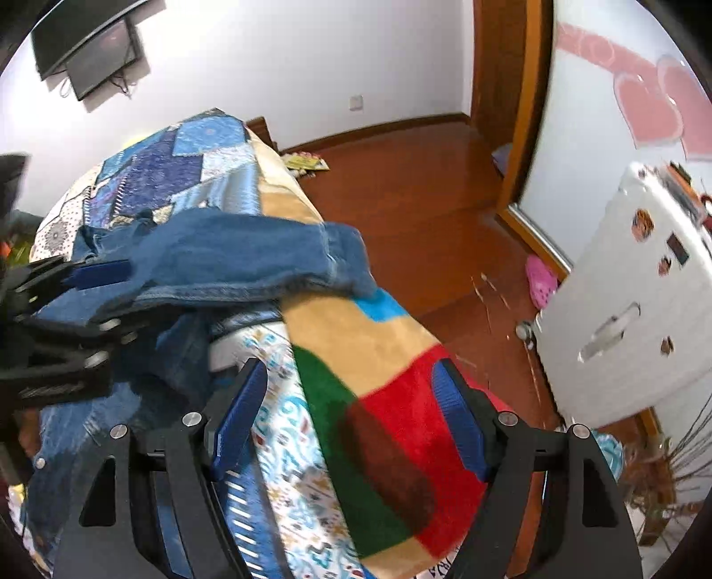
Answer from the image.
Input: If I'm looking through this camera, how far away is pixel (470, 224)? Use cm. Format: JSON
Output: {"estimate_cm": 99}
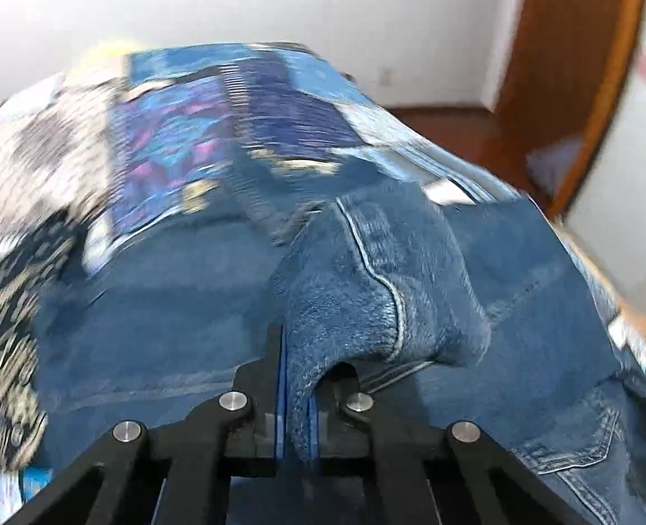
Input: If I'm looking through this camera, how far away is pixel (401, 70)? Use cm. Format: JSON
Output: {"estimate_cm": 155}
